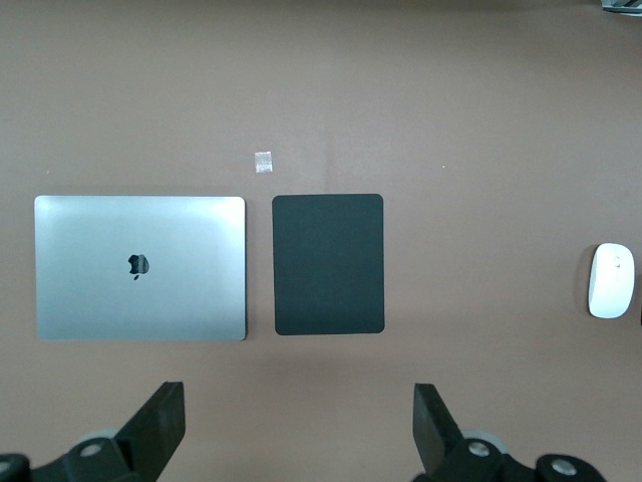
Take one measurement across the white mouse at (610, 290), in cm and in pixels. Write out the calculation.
Actual size ≈ 10.9 cm
Opposite edges: (607, 317), (616, 244)
Apparent size = √((616 − 607)² + (317 − 244)²) = 74 px
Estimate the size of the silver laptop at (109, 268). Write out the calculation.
Actual size ≈ 30.2 cm
Opposite edges: (36, 268), (245, 268)
Apparent size = 245 − 36 = 209 px
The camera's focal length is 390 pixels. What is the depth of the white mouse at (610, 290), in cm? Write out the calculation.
Depth = focal length × actual size ÷ apparent size = 390 × 10.9 ÷ 74 = 57.4 cm
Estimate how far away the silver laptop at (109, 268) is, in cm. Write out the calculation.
Depth = focal length × actual size ÷ apparent size = 390 × 30.2 ÷ 209 = 56.4 cm
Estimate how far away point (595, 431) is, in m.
0.596
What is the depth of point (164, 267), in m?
0.562
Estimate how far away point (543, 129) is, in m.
0.572
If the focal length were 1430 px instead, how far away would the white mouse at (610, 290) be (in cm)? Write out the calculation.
Depth = focal length × actual size ÷ apparent size = 1430 × 10.9 ÷ 74 = 210.6 cm
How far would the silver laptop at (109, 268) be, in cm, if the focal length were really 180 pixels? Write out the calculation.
Depth = focal length × actual size ÷ apparent size = 180 × 30.2 ÷ 209 = 26.0 cm
